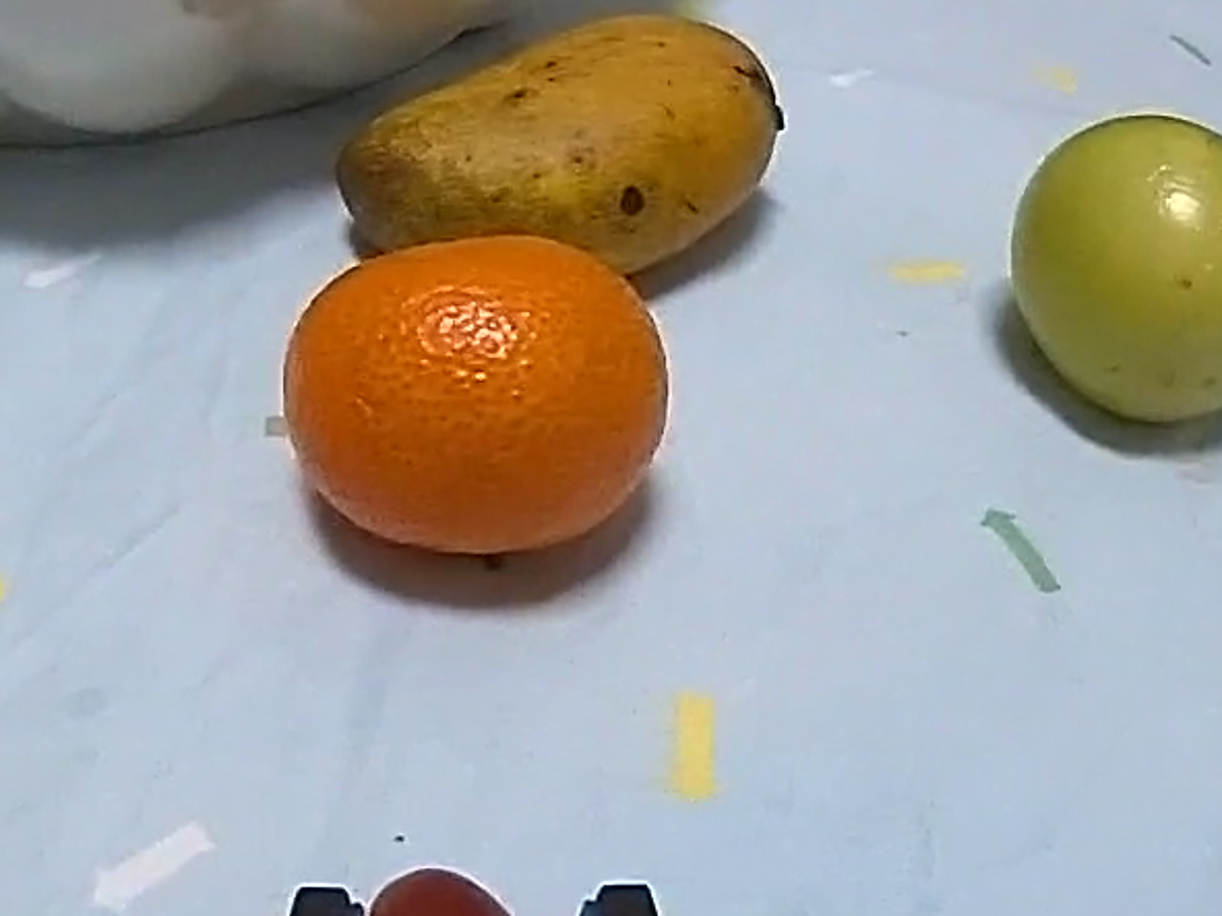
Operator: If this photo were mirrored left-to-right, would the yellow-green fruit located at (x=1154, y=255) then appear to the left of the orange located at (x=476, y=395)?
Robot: yes
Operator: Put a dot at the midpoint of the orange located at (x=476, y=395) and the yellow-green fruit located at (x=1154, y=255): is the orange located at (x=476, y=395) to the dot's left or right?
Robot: left
